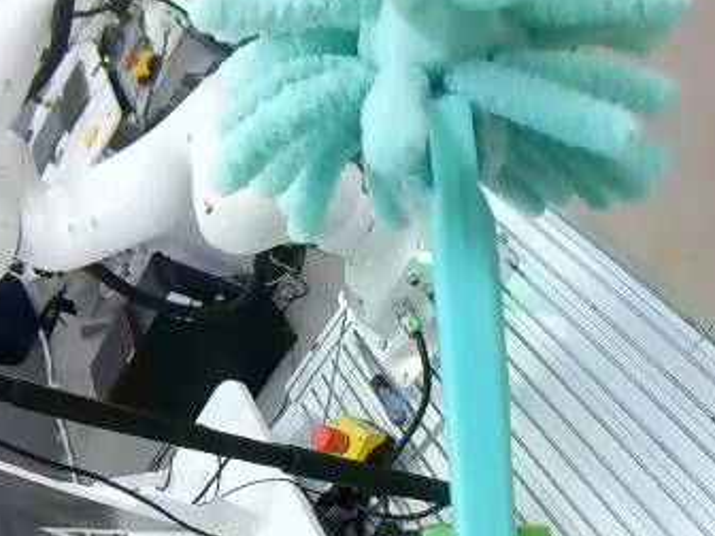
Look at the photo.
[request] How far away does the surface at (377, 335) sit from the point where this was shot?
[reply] ~1106 mm
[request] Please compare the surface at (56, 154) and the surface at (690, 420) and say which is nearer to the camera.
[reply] the surface at (690, 420)
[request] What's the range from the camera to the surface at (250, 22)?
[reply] ~114 mm
